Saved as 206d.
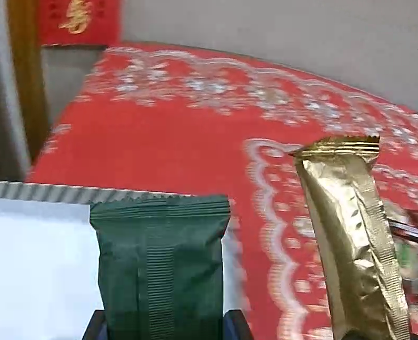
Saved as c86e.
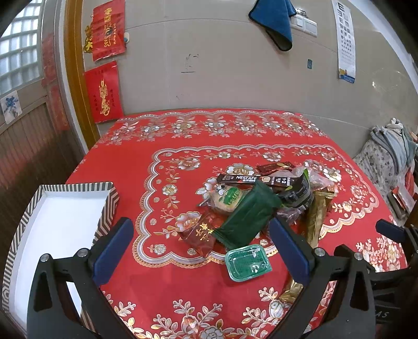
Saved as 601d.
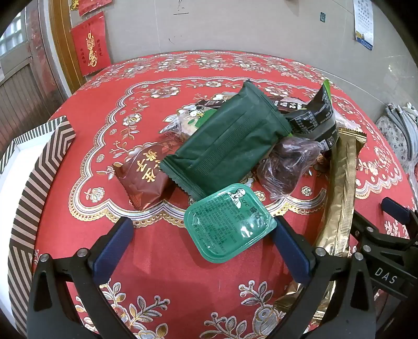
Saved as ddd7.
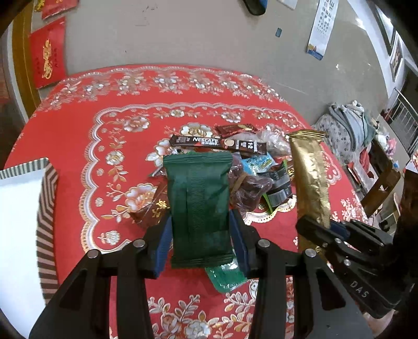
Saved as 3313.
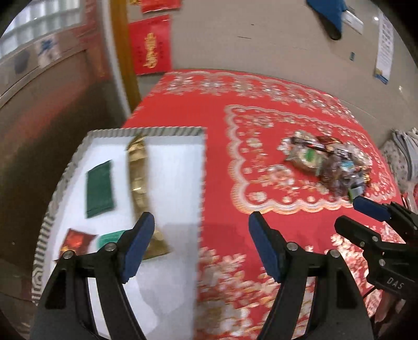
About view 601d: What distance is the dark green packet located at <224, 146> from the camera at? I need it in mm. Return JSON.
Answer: {"estimate_mm": 107}
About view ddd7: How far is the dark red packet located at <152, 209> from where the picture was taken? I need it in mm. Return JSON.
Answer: {"estimate_mm": 152}
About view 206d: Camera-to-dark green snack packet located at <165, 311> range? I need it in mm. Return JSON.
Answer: {"estimate_mm": 107}
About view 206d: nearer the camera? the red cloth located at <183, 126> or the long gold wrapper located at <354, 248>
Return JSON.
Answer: {"estimate": "long gold wrapper"}
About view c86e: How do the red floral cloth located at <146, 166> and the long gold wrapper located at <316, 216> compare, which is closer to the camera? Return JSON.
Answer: {"estimate": "long gold wrapper"}
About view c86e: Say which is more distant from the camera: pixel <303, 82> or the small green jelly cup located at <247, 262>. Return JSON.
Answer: {"estimate": "pixel <303, 82>"}
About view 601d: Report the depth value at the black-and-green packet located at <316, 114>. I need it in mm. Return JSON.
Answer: {"estimate_mm": 98}
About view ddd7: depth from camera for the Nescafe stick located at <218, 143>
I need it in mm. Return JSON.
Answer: {"estimate_mm": 234}
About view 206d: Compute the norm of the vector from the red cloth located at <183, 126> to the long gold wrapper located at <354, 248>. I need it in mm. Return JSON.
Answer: {"estimate_mm": 299}
